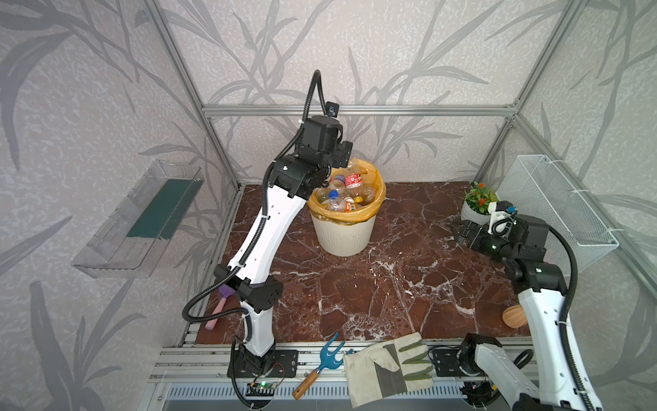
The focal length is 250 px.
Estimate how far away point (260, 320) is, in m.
0.55
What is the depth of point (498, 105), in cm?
96.1
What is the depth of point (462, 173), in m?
1.24
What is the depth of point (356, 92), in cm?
93.3
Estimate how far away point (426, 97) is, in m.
0.95
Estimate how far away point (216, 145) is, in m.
1.05
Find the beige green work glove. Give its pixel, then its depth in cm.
(403, 364), 74.0 cm
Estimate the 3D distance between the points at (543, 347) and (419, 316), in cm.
44.4
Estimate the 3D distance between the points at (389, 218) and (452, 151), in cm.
42.2
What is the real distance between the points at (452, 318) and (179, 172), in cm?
106.0
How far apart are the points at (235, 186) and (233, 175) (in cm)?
6.2
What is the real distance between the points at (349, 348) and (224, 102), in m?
0.97
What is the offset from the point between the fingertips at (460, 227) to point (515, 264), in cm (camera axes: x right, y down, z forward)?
0.8, 5.6, -22.6
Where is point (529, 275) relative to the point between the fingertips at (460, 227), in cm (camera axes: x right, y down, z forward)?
1.4, 6.8, -25.9
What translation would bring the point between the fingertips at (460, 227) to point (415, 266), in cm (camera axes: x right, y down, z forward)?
-7.2, 16.5, 21.8
